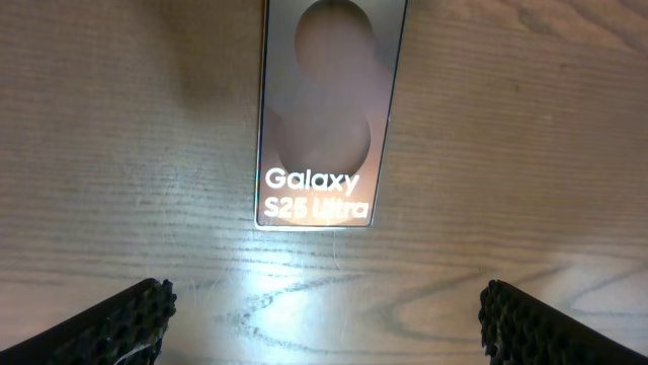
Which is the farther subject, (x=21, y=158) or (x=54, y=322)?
(x=54, y=322)

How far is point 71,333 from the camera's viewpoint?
0.065m

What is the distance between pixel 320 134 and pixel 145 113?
99mm

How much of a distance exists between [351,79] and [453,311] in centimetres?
21.4

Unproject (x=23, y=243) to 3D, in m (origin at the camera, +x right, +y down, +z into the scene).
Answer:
(-0.171, 0.034, 0.184)

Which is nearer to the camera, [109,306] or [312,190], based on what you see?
[109,306]

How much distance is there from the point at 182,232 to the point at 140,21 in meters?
0.119

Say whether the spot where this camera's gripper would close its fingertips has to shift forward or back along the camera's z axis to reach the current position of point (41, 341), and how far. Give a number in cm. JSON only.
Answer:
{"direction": "back", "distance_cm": 3.3}

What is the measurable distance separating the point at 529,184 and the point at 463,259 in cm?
7.9

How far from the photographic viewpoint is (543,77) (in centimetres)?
23.1

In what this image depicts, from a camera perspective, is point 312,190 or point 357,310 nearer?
point 312,190

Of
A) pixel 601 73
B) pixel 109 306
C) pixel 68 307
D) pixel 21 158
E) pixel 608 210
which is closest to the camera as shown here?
pixel 109 306

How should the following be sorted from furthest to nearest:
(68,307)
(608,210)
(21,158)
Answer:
(608,210) > (68,307) > (21,158)

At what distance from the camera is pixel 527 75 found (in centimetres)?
22.8

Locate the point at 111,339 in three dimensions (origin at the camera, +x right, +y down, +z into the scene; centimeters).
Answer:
(-5.0, 3.6, 7.6)

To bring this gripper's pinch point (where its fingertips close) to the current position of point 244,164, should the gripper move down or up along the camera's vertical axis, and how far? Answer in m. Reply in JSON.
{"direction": "up", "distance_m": 0.045}

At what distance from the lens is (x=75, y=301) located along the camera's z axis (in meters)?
0.201

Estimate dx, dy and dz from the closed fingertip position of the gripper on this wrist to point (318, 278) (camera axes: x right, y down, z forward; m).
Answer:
(-0.005, 0.035, 0.143)

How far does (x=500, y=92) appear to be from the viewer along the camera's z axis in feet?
0.745

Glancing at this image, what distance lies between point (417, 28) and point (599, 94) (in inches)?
6.38

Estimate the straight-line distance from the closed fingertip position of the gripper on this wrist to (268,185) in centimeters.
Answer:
11.4

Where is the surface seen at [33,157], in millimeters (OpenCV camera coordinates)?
(-155, -14, 172)

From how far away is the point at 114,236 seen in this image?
0.195m

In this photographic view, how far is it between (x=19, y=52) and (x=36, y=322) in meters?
0.157

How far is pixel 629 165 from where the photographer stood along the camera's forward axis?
278mm

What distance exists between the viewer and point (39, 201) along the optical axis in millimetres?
179

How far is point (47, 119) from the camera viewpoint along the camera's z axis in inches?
6.64
